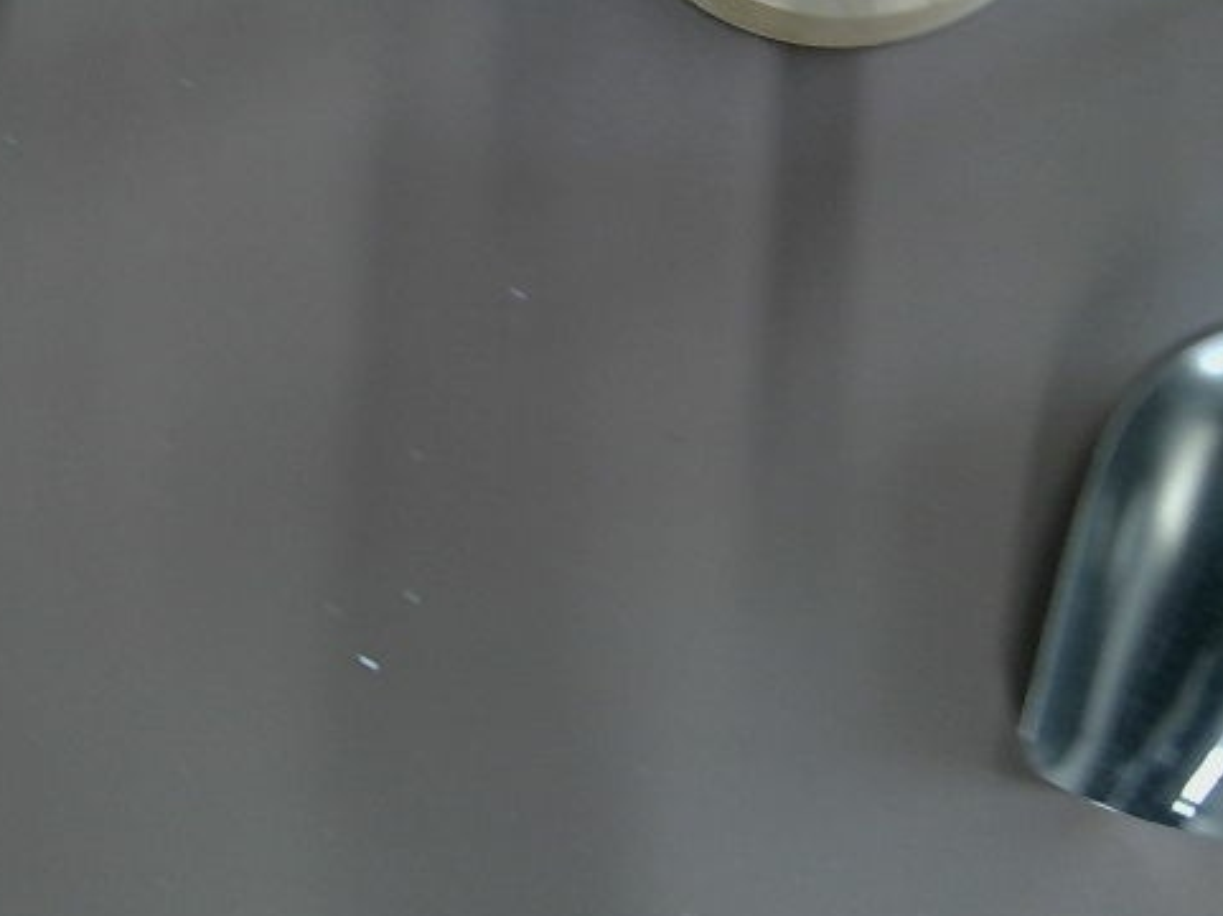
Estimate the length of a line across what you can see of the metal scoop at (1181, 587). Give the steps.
Actual span ~ 13.0 cm
Endpoints: (1181, 344), (1181, 828)
Span in pixels = 828 - 344 = 484 px
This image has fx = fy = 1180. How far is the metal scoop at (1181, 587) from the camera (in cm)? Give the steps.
Depth = focal length * actual span / span in pixels = 1180 * 13.0 / 484 = 31.7 cm
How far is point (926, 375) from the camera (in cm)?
34.2
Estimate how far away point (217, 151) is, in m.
0.363
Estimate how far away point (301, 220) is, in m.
0.360
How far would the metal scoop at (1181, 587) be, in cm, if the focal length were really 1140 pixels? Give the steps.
Depth = focal length * actual span / span in pixels = 1140 * 13.0 / 484 = 30.6 cm
